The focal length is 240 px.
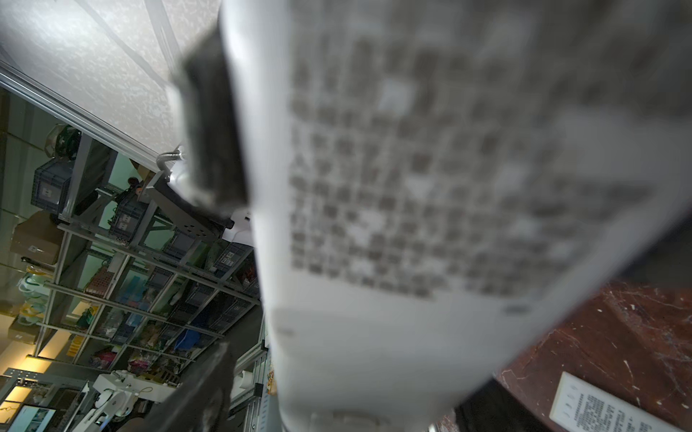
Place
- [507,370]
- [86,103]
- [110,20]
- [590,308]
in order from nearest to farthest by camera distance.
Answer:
1. [590,308]
2. [507,370]
3. [110,20]
4. [86,103]

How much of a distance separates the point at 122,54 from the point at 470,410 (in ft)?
2.538

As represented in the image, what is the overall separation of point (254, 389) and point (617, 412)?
0.738m

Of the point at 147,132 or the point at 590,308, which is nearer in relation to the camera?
the point at 590,308

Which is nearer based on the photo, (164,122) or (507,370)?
(507,370)

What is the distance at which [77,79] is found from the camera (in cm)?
54.2

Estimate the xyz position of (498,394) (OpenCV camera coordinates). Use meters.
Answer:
(0.044, 0.045, 0.067)

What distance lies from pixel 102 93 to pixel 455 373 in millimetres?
820

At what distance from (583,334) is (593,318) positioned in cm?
2.1

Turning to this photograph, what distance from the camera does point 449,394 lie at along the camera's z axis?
0.220 ft

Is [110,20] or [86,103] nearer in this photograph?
[110,20]

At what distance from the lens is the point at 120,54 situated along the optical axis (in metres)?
0.520

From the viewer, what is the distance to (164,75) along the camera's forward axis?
1.801 feet

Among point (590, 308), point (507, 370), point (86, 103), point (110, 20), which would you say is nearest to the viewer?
point (590, 308)

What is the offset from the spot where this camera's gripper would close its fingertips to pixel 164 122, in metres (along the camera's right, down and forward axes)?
(-0.430, -0.275, 0.515)

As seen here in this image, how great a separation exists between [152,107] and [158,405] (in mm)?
719

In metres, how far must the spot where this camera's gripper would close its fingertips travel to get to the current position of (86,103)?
0.816

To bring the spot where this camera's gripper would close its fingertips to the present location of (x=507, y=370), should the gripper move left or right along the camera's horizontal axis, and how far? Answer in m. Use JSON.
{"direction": "right", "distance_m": 0.219}

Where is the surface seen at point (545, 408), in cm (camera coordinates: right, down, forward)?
(23.2, 19.8, 27.0)

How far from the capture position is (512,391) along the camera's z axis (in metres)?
0.297

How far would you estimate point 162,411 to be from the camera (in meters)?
0.064

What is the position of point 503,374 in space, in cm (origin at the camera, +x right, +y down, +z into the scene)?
(21.3, 18.8, 31.1)

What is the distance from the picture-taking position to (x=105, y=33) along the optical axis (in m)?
0.498

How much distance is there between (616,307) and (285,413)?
0.369 meters

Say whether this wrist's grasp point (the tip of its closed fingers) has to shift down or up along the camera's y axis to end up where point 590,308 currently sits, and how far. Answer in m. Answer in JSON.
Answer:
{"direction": "down", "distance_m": 0.047}

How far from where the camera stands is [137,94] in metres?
0.567

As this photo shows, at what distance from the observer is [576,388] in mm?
249
